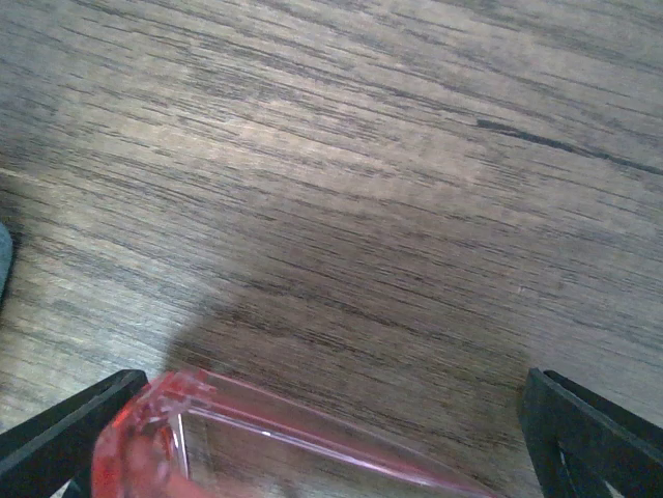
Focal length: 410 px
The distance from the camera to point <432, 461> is 9.9 cm.
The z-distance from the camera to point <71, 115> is 10.4 cm.
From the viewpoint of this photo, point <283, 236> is 10.1 cm away.
